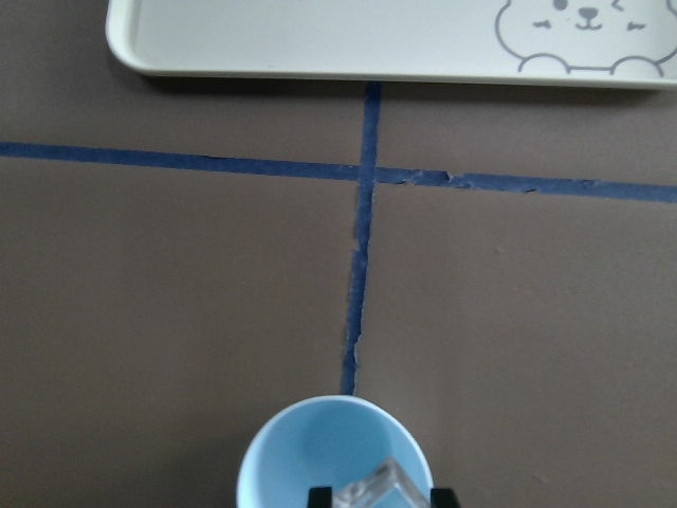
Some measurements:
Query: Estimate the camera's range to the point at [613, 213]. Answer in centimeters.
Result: ~28.4 cm
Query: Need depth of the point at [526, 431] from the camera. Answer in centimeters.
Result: ~26.9 cm
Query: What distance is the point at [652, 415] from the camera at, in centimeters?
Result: ~26.5 cm
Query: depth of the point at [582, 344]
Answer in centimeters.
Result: ~27.4 cm
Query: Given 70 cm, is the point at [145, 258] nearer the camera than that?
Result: yep
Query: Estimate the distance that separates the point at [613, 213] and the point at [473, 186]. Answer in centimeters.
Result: ~8.1 cm
